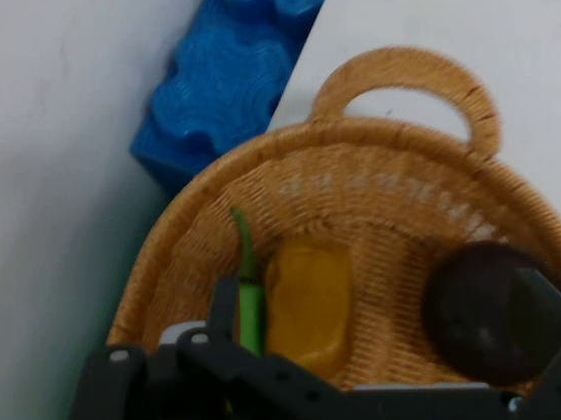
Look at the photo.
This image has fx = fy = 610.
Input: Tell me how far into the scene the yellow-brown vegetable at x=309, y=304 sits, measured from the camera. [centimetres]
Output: 35.7
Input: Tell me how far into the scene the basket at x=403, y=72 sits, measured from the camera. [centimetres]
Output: 33.4
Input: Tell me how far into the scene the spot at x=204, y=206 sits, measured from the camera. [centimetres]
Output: 37.9
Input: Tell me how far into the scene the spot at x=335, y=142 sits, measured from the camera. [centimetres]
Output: 38.6
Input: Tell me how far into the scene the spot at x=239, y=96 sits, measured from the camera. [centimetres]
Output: 54.6
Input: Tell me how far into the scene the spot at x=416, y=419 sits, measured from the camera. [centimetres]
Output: 10.9
